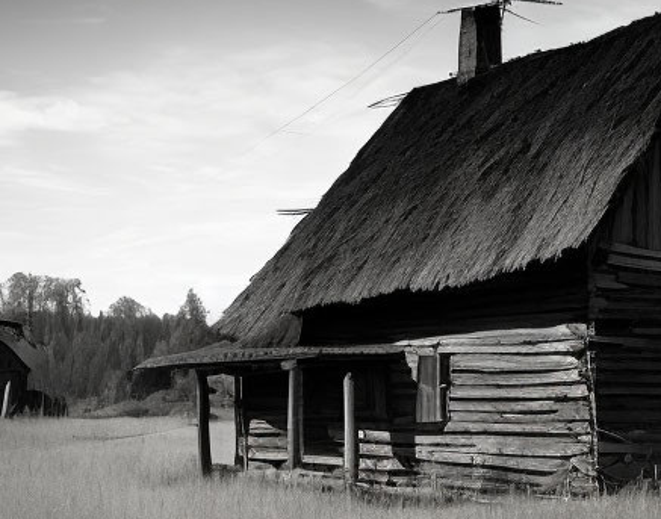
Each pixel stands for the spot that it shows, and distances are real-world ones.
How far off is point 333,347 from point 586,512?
20.4 feet

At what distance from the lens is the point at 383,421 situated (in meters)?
15.0

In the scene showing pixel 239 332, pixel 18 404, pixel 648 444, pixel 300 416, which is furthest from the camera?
pixel 18 404

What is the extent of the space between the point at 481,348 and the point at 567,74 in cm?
572

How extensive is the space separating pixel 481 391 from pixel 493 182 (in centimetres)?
341

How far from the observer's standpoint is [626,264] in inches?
469

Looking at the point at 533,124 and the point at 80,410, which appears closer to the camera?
the point at 533,124

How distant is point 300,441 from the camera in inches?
560

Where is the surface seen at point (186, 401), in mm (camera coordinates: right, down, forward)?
(-8363, 8481, 53286)

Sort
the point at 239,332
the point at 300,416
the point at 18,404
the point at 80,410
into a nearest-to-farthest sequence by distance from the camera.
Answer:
the point at 300,416 < the point at 239,332 < the point at 18,404 < the point at 80,410

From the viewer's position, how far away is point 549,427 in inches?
474

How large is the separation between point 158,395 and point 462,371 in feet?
135

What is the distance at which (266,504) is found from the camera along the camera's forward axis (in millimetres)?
11299

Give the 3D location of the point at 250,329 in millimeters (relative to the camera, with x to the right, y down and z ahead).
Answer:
(-1519, 1370, 17415)

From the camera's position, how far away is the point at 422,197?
15.8 meters

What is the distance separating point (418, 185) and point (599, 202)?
18.6 feet

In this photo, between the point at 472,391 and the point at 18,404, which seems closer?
the point at 472,391

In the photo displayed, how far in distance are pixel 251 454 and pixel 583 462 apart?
28.5 ft

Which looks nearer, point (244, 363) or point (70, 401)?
point (244, 363)

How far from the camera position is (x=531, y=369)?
12424 mm

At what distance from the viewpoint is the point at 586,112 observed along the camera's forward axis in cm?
1351

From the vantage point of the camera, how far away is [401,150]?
18.9 meters

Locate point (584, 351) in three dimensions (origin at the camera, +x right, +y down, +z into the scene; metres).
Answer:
(3.47, 1.26, 11.59)
